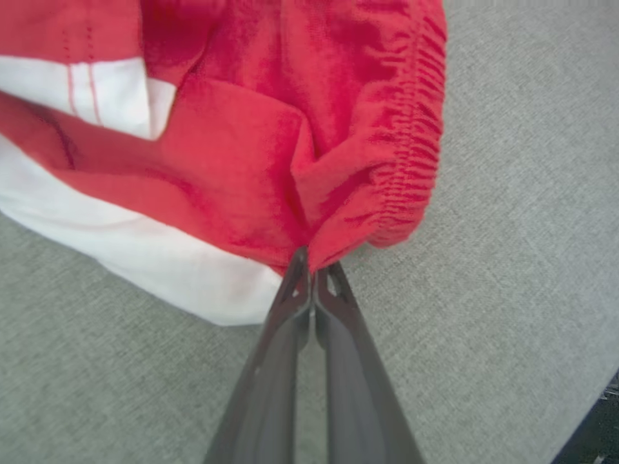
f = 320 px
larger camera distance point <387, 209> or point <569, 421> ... Point <569, 421>
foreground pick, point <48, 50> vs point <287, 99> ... Point <48, 50>
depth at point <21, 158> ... 9.3 cm
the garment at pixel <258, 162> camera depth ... 9.9 cm
